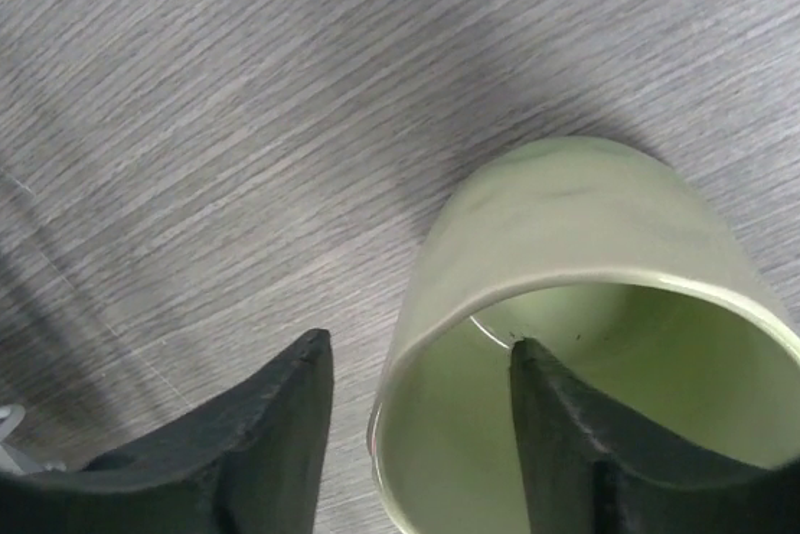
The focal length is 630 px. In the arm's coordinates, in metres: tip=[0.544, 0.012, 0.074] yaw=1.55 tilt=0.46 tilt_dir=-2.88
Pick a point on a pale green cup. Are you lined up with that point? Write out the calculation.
Pale green cup: pixel (581, 256)
Going straight down, the gripper lands at: (419, 347)
Offset right in the image ~ 0.031 m
Offset up in the image ~ 0.039 m
Image right, in the arm's axes = (cos(yaw), sin(yaw)) = (cos(1.55), sin(1.55)) = (0.021, 1.000)
Image up, in the arm's axes = (-sin(yaw), cos(yaw)) = (-1.000, 0.021)
Move = offset right * image right + offset up * image up = 0.031 * (0.021, 1.000) + 0.039 * (-1.000, 0.021) = (-0.038, 0.032) m
Goal = tip + move = (0.544, 0.012) + (-0.038, 0.032) = (0.506, 0.044) m
Distance to move = sqrt((-0.038)**2 + 0.032**2) = 0.050 m
Lined up (within 0.02 m)? 0.050 >= 0.02, so no
